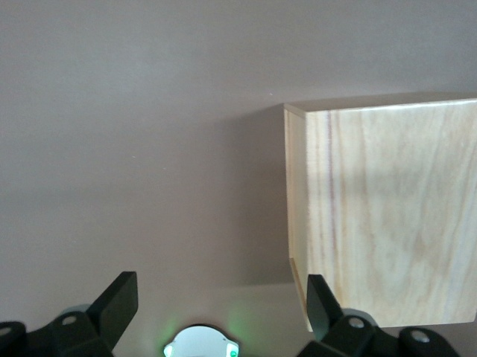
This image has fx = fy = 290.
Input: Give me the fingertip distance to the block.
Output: About 29.4 cm.
